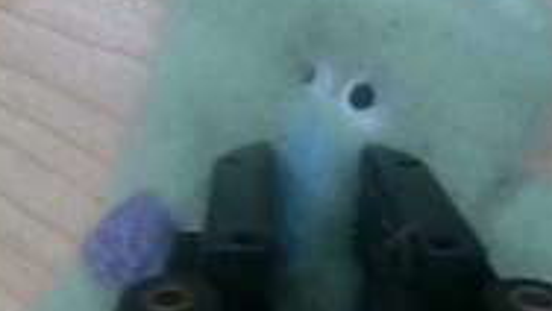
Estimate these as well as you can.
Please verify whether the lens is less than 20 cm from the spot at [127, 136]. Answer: yes
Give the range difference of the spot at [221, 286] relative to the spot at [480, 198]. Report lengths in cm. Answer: approximately -2.1 cm
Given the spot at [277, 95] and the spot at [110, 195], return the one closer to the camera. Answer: the spot at [277, 95]
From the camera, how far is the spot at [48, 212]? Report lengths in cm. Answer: approximately 11.8 cm
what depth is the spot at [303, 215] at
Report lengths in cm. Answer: approximately 9.1 cm
